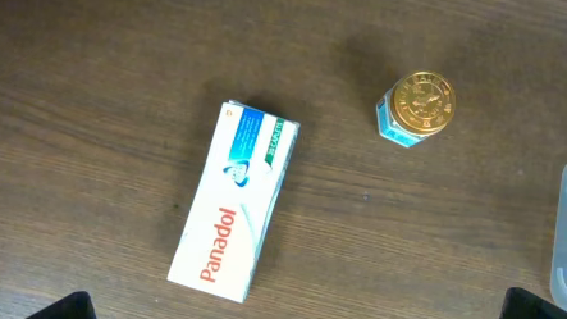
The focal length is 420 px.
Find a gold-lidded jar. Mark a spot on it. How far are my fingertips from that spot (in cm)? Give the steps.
Where the fingertips would meet: pixel (298, 313), depth: about 9.5 cm
Gold-lidded jar: pixel (419, 105), depth: about 25.5 cm
Ahead = object depth - fingertip depth = 25.5 - 9.5 = 16.0 cm
Right of the fingertips: about 7.3 cm
Down from the fingertips: about -7.1 cm
Distance = sqrt(ahead^2 + right^2 + down^2) = sqrt(16.0^2 + 7.3^2 + (-7.1)^2) = 19.0 cm
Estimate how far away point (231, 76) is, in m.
0.30
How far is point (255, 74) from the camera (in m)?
0.31
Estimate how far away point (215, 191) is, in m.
0.26
